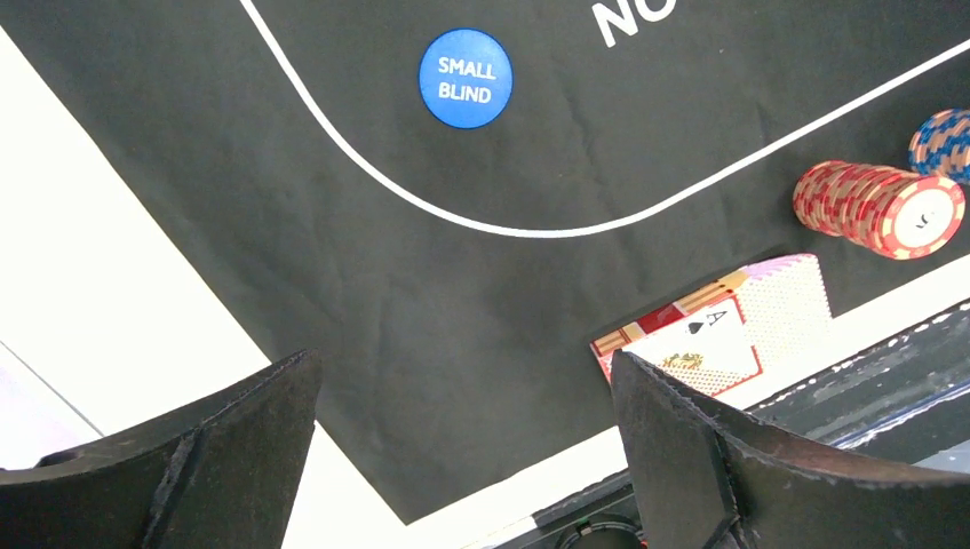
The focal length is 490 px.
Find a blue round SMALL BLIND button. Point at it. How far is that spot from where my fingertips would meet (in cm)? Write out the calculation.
Where the fingertips would meet: pixel (466, 359), depth: about 14.8 cm
Blue round SMALL BLIND button: pixel (466, 78), depth: about 25.5 cm
Ahead = object depth - fingertip depth = 25.5 - 14.8 = 10.7 cm
Right of the fingertips: about -0.6 cm
Down from the fingertips: about -12.8 cm
Total distance = sqrt(ahead^2 + right^2 + down^2) = sqrt(10.7^2 + (-0.6)^2 + (-12.8)^2) = 16.7 cm
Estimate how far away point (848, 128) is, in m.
0.282
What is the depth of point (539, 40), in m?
0.255
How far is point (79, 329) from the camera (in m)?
0.290
